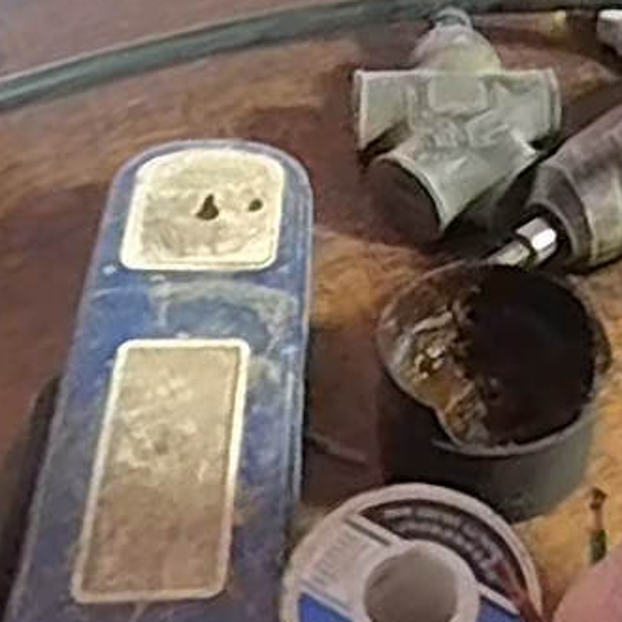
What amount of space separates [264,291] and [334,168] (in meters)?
0.091

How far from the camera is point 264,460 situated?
29.5cm

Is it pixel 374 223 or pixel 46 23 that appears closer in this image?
pixel 374 223

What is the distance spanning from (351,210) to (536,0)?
0.110m

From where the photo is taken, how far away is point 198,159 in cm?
36.6

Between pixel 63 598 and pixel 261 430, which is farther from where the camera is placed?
pixel 261 430

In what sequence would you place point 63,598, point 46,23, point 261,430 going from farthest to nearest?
point 46,23 > point 261,430 > point 63,598

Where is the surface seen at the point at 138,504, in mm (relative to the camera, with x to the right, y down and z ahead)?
(-39, 44, 288)

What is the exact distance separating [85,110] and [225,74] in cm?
5.2

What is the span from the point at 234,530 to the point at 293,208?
10.8 centimetres

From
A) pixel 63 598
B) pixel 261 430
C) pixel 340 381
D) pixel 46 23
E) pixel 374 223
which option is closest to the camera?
pixel 63 598

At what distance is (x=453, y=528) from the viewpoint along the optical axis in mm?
260

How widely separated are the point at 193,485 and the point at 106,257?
8.0 centimetres

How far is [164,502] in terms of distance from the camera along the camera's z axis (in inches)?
11.35

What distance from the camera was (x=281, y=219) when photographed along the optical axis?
1.149 ft

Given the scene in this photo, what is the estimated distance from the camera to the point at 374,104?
1.284 ft

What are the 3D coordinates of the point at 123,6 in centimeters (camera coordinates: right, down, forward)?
(-7.5, -12.2, 48.3)

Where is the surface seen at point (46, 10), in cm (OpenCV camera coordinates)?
(-10.5, -12.0, 48.3)

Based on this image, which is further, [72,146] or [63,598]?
[72,146]

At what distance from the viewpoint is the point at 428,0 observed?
43.2 centimetres

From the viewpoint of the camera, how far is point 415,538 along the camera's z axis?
259 millimetres

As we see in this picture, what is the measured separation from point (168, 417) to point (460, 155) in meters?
0.126

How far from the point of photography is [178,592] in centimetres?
27.2
